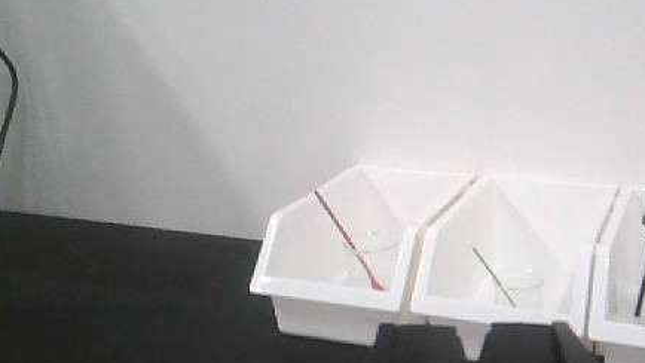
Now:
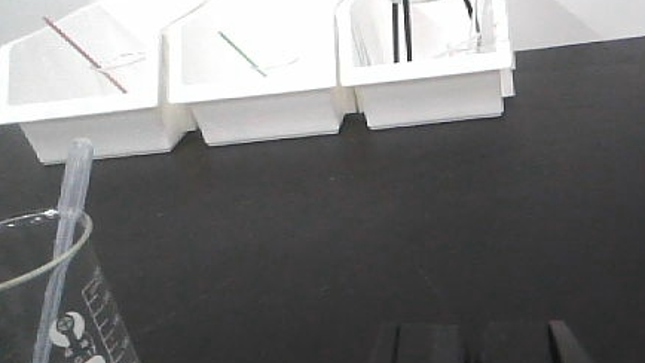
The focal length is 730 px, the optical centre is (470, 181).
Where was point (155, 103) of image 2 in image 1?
[397, 308]
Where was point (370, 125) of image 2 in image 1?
out of view
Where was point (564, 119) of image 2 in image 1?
out of view
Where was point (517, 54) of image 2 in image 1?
out of view
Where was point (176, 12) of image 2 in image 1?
[430, 191]
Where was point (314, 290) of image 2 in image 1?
out of view
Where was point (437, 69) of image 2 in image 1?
out of view
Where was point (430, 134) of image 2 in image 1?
out of view
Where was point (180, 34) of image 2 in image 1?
[435, 242]
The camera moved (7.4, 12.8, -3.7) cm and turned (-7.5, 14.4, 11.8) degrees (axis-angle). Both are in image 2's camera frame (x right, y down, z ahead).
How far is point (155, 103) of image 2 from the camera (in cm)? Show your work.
Match in image 1: (397, 308)
Lens distortion: small
With the camera's turn undone = (397, 308) rotated by (7.5, -14.4, -11.8) degrees = (226, 248)
Disparity in y = 248 - 103 = 145 px
Pixels from centre = 248 - 181 = 67 px
Depth = (focal length × move down - pixels from centre × move ahead) / disparity = (730 × 12.8 - 67 × (-3.7)) / 145 = (9344 - (-247.9)) / 145 = 9591.9 / 145 = 66.2 cm
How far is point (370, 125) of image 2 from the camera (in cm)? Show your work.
Match in image 1: out of view, so can't triangulate
Estimated depth ≈ 69.6 cm
